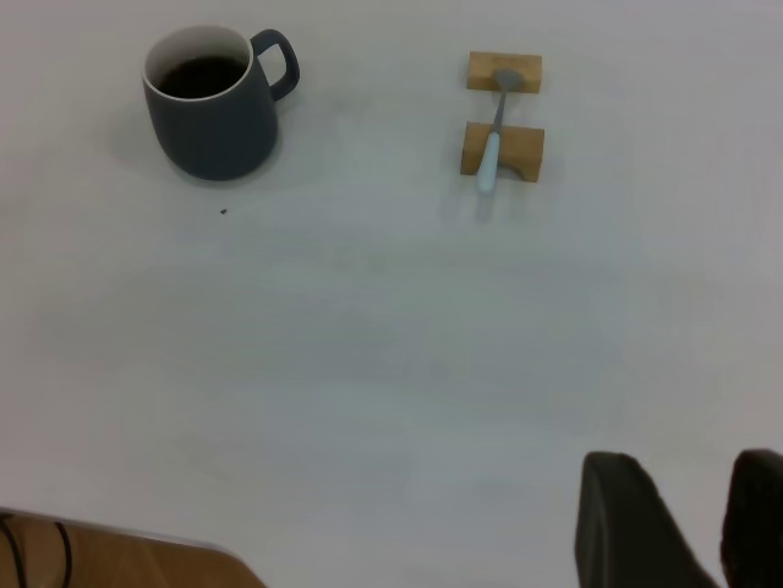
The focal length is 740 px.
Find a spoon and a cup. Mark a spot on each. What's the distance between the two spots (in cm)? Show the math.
Spoon: at (492, 147), depth ≈ 55.6 cm
Cup: at (214, 123), depth ≈ 53.6 cm
Offset in the image plane ≈ 20.3 cm
Depth offset = 55.6 - 53.6 = 2.0 cm
Total distance = √(offset in the image plane² + depth offset²) = √(20.3² + 2.0²) = 20.4 cm
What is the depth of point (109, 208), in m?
0.581
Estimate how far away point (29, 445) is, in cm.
48.7
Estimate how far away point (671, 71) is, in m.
0.650
